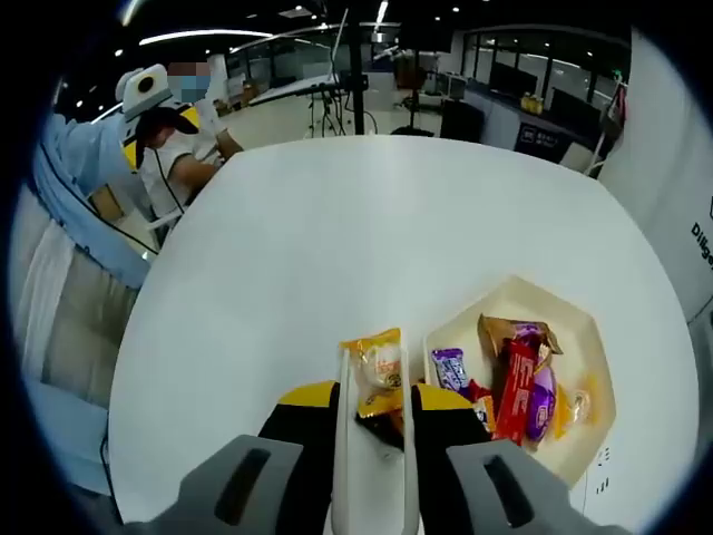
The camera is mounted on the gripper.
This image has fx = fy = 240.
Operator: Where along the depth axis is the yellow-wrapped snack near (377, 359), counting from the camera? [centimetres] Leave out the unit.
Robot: 17.0
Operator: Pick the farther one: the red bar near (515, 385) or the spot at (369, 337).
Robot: spot at (369, 337)
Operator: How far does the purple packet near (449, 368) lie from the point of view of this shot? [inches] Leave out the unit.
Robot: 6.5
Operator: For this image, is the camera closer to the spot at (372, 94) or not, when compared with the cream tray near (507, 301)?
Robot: No.
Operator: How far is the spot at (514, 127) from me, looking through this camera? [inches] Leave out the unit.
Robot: 53.6
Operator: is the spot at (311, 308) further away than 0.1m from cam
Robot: Yes.
